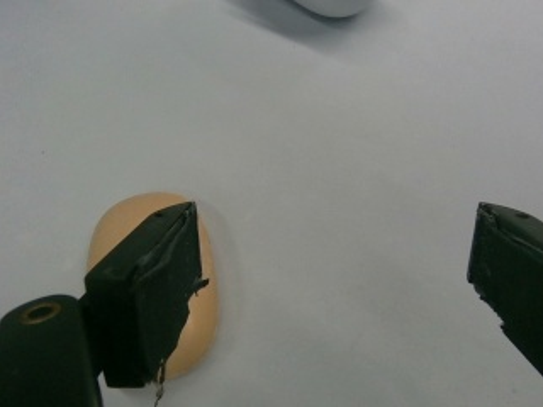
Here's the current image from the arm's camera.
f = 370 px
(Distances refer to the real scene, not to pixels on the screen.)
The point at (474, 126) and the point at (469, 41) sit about three inches from each other.
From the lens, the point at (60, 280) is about eight inches away.
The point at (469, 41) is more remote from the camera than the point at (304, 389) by four inches.
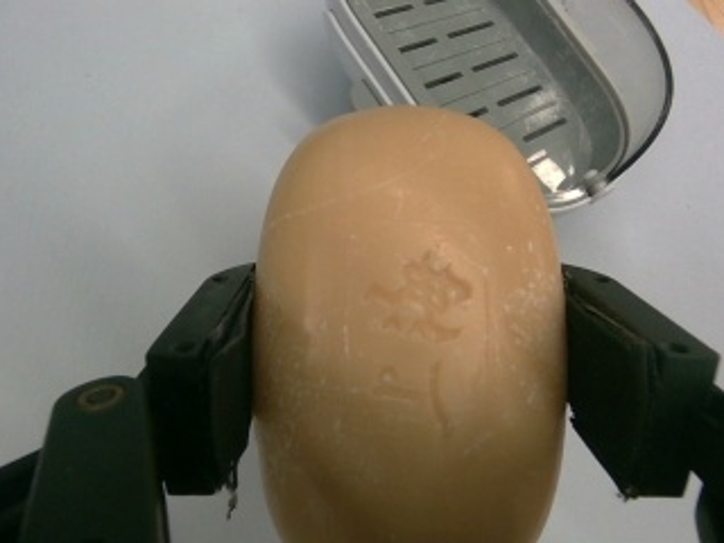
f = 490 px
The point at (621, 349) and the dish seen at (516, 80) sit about five inches from each other.
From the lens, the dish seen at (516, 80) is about seven inches away.
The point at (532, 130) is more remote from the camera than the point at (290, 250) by four inches.
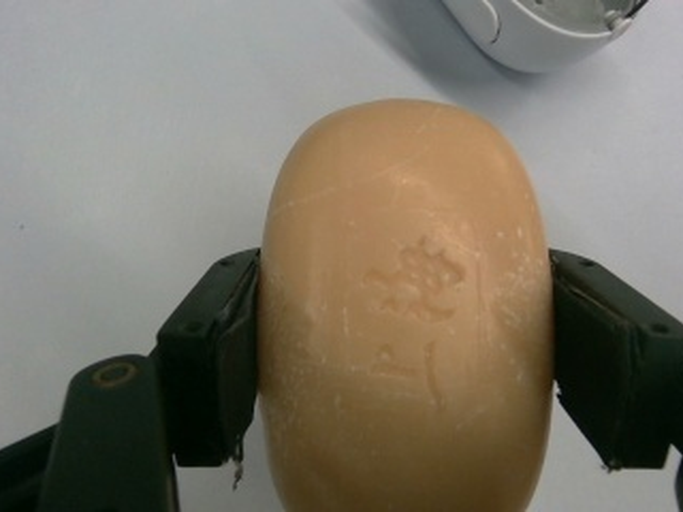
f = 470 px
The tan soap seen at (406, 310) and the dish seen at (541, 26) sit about six inches from each other.
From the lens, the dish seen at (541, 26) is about seven inches away.
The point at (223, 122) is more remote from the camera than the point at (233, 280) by five inches.
